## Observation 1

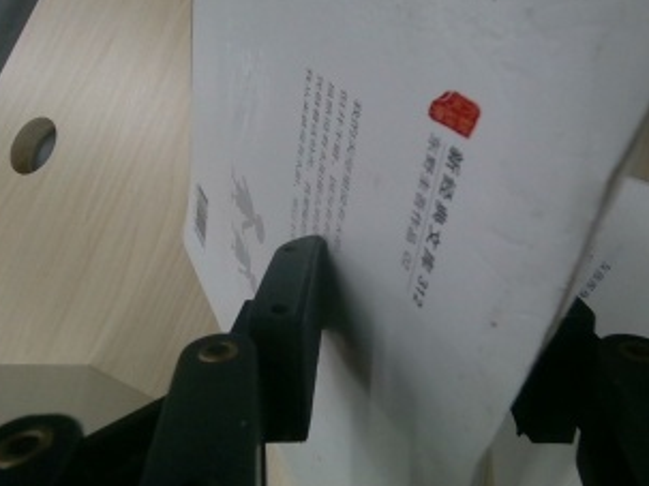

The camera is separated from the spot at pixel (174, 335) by 293 mm.
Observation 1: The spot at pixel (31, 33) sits 429 mm from the camera.
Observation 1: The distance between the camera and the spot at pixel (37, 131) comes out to 405 mm.
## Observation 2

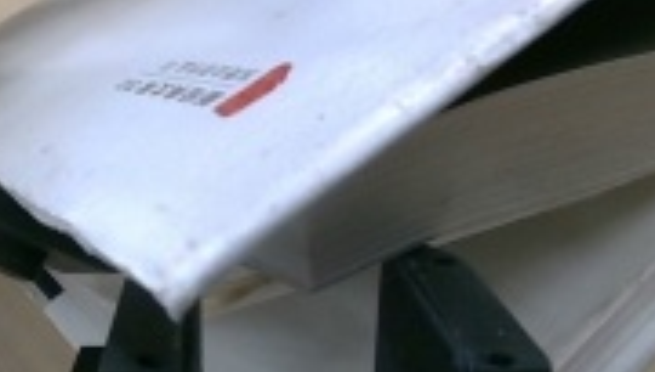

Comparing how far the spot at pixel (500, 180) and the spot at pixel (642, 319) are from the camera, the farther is the spot at pixel (642, 319).
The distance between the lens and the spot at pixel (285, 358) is 166 mm.
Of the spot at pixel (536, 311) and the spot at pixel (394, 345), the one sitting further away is the spot at pixel (536, 311).
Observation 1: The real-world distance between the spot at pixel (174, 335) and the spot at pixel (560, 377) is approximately 257 mm.
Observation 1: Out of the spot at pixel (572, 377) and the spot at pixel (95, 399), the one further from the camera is the spot at pixel (95, 399).
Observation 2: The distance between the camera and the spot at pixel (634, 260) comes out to 178 mm.
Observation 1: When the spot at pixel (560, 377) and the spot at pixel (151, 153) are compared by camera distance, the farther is the spot at pixel (151, 153).
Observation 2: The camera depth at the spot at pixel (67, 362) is 167 mm.
